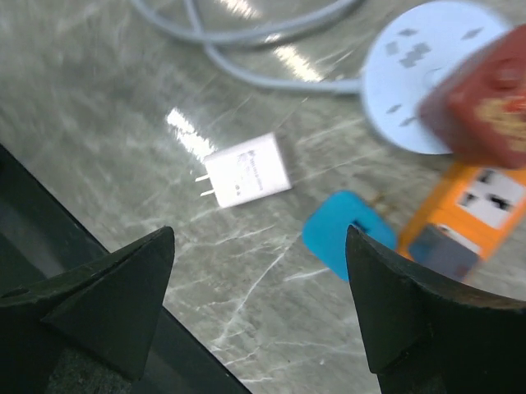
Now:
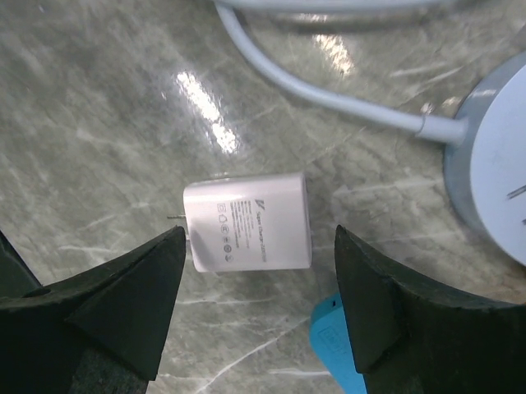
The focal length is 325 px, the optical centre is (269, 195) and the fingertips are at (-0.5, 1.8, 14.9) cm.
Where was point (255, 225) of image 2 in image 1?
[250, 167]
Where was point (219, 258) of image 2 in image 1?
[233, 195]
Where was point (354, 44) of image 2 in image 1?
[290, 49]
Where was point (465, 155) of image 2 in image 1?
[363, 96]
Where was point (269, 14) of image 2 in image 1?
[235, 43]
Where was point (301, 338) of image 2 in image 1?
[300, 249]
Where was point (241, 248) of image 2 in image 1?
[245, 184]
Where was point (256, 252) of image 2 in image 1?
[254, 184]
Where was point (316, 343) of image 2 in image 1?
[311, 245]
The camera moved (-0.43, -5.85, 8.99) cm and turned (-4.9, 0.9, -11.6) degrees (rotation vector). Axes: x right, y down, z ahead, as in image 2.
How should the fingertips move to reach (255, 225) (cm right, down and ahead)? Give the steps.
In image 1: (250, 167)
Lens distortion: small
Corrected for the turn = (250, 167) rotated by (4.9, -0.9, 11.6) degrees = (254, 135)
Shift in y = 135 - 225 = -90 px
Pixels from centre = 135 - 195 = -60 px
Depth = (focal length · move down - pixels from centre · move ahead) / shift = (325 · (-5.85) - (-60) · 8.99) / (-90) = (-1901.25 - (-539.4)) / (-90) = -1361.85 / (-90) = 15.1 cm
Right of the camera = (x - centre x) · depth / focal length = (255 - 269) · 15.1 / 325 = -0.7 cm
Down from the camera = (y - centre y) · depth / focal length = (225 - 195) · 15.1 / 325 = 1.4 cm
From the fingertips = (right, down, depth) - fingertips = (-0.7, 1.4, 15.1) - (-0.5, 1.8, 14.9) = (-0.2, -0.4, 0.2) cm
Between the fingers? yes
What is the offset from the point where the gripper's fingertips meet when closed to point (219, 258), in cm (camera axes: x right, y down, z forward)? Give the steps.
In image 1: (233, 195)
Lens distortion: small
Corrected for the turn = (233, 195) rotated by (4.9, -0.9, 11.6) degrees = (231, 159)
Shift in y = 159 - 258 = -99 px
Pixels from centre = 159 - 195 = -36 px
Depth = (focal length · move down - pixels from centre · move ahead) / shift = (325 · (-5.85) - (-36) · 8.99) / (-99) = (-1901.25 - (-323.64)) / (-99) = -1577.61 / (-99) = 15.9 cm
Right of the camera = (x - centre x) · depth / focal length = (219 - 269) · 15.9 / 325 = -2.4 cm
Down from the camera = (y - centre y) · depth / focal length = (258 - 195) · 15.9 / 325 = 3.1 cm
From the fingertips = (right, down, depth) - fingertips = (-2.4, 3.1, 15.9) - (-0.5, 1.8, 14.9) = (-1.9, 1.3, 1.0) cm
Between the fingers? maybe
